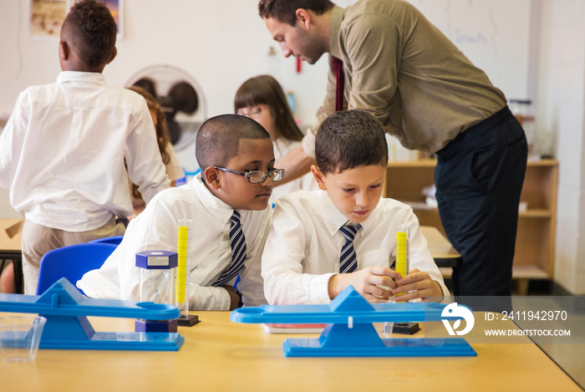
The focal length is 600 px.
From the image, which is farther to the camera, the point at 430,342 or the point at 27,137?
the point at 27,137

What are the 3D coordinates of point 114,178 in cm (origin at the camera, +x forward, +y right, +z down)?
(226, -67, -7)

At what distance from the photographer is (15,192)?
7.32 ft

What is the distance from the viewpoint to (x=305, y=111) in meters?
4.62

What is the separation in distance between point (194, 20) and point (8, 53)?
1.41 meters

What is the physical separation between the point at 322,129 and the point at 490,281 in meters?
1.03

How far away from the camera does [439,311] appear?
3.63 ft

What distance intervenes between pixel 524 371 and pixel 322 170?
29.1 inches

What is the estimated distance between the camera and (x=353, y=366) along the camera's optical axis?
1037 millimetres

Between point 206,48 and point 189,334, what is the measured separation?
12.2ft

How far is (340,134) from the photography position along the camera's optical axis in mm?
1513

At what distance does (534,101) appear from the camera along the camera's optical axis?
4.55 m

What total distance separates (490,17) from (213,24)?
2.08 meters

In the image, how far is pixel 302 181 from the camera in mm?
3236

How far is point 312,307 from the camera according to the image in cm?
113

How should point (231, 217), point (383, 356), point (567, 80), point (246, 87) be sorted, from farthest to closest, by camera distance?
point (567, 80) → point (246, 87) → point (231, 217) → point (383, 356)

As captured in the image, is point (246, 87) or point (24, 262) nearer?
point (24, 262)

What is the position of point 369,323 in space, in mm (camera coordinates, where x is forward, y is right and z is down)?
(1104, 142, 234)

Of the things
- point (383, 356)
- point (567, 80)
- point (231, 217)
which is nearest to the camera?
point (383, 356)

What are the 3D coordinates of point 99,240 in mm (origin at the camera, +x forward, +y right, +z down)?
(2002, -640, 147)

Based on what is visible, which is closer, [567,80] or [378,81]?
[378,81]

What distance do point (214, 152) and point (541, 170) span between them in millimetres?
3450

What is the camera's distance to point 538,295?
433 centimetres
